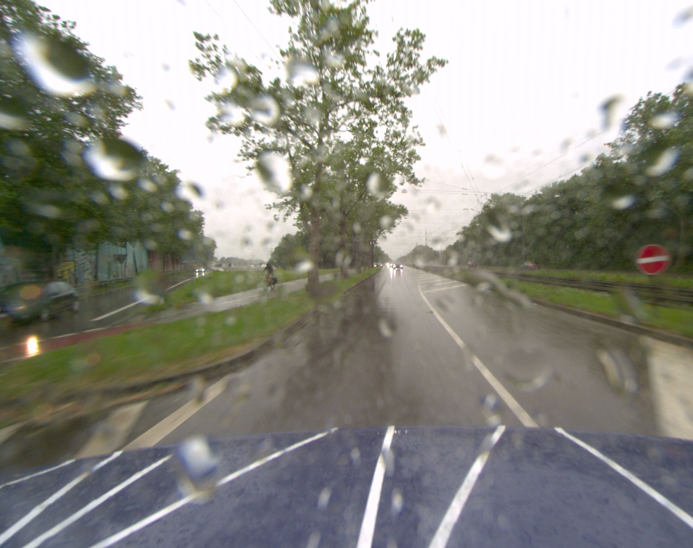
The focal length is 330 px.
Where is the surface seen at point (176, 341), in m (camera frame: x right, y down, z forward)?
(-3.51, 1.42, 7.61)

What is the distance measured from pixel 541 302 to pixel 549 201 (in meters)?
48.4

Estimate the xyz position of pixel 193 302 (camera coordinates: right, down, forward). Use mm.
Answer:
(-7515, 1423, 17970)

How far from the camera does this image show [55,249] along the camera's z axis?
25.8m

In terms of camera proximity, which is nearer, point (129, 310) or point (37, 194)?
point (129, 310)

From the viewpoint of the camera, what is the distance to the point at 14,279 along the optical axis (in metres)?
21.3

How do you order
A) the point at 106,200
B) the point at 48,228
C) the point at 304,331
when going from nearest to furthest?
the point at 304,331 < the point at 48,228 < the point at 106,200

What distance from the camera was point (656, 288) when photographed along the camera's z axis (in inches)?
545

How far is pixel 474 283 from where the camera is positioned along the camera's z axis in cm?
1818

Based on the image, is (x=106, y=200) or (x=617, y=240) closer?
(x=106, y=200)

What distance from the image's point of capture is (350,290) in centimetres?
1856

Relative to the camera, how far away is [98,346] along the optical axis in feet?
27.8

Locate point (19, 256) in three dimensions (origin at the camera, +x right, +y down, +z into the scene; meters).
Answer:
(-18.67, -1.08, 22.02)

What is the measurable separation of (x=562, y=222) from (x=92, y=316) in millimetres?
53220

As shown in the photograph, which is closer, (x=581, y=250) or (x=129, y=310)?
(x=129, y=310)

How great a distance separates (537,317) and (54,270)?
2780 centimetres

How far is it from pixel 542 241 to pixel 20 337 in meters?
61.6

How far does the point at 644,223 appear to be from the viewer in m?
31.1

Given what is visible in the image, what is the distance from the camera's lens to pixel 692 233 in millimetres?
25447

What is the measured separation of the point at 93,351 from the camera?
7528 mm

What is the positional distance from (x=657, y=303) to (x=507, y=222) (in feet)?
216

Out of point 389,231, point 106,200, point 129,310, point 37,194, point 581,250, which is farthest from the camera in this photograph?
point 389,231

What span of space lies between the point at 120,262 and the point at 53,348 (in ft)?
106
